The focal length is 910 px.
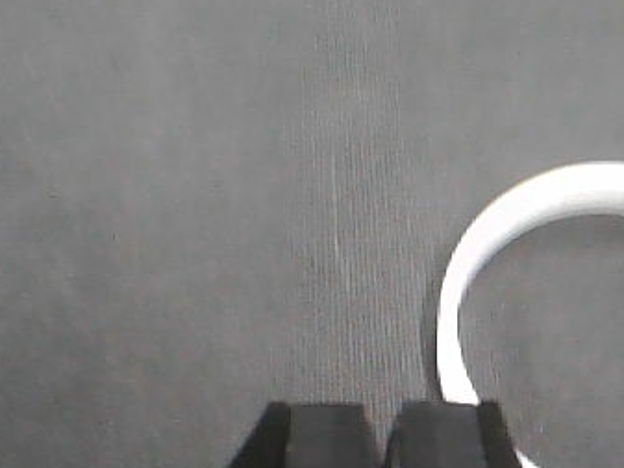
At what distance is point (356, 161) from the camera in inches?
17.61

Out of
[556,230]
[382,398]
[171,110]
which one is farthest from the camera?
[171,110]

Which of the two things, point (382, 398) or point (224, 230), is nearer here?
point (382, 398)

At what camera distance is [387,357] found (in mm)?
395

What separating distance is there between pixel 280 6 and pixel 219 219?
14.0cm

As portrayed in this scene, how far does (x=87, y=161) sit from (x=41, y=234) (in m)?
0.04

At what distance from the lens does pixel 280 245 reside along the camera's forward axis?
0.43m

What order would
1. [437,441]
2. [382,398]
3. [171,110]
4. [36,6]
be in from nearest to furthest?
[437,441]
[382,398]
[171,110]
[36,6]

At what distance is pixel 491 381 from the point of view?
0.39 metres

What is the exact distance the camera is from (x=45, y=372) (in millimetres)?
400

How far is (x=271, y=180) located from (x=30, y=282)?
119mm

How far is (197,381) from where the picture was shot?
1.294 ft

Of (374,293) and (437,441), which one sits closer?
(437,441)

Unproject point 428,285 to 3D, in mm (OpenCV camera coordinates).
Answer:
(53, 24, 411)

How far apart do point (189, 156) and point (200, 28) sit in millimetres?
85

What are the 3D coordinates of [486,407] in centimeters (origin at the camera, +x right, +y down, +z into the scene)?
(2.1, 2.1, 10.9)

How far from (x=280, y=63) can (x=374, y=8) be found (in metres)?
0.06

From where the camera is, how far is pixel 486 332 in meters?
0.40

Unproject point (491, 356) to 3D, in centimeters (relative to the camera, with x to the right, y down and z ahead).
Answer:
(7.8, 5.3, 39.2)

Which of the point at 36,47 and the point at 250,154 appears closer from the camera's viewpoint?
the point at 250,154

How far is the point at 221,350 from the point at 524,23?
0.800ft

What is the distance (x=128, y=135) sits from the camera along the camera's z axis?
46.2 centimetres

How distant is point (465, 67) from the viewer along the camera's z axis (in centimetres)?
47.4
